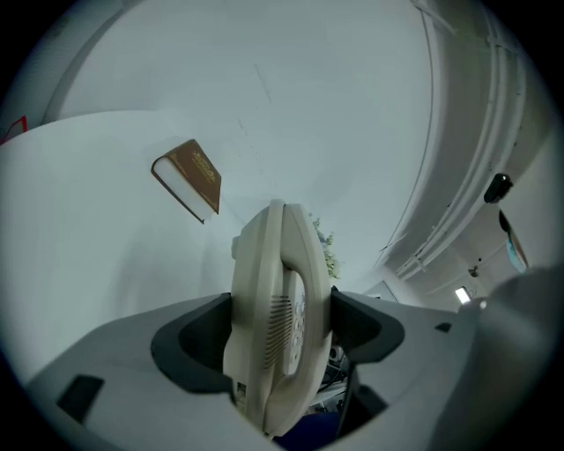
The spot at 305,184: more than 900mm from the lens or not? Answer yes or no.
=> no
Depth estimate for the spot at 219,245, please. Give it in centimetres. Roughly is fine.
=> approx. 32cm
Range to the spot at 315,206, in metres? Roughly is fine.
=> approx. 0.67m
